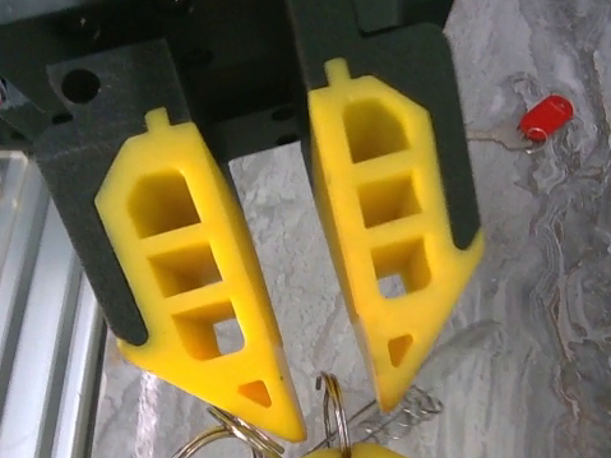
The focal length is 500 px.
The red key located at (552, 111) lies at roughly 0.346 meters from the camera.
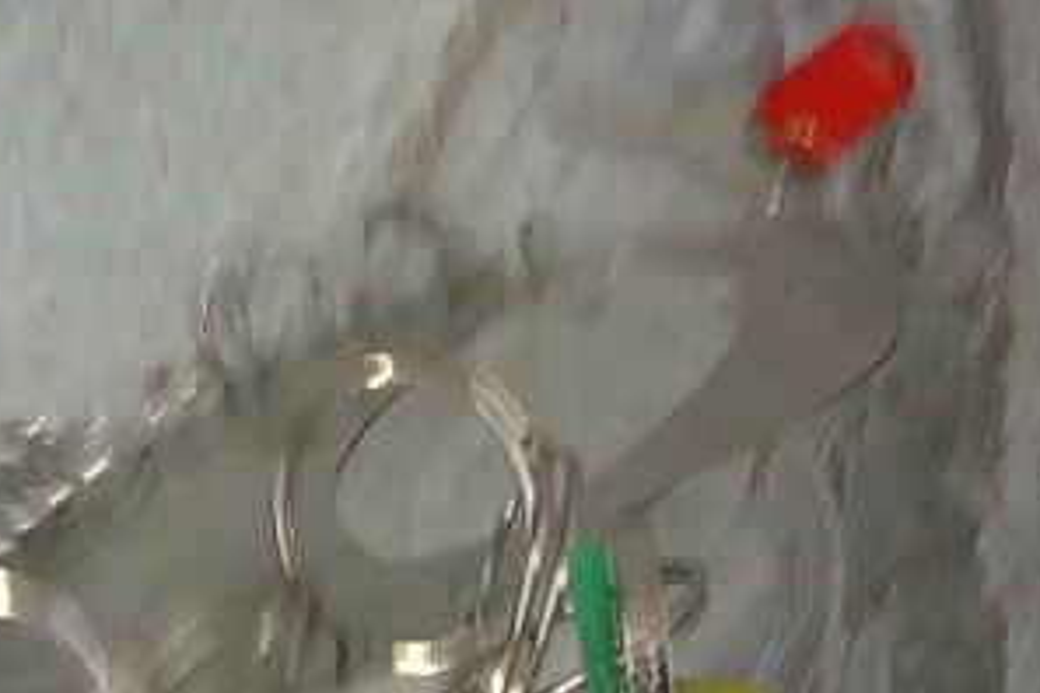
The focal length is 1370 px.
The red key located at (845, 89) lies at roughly 0.309 meters from the camera.
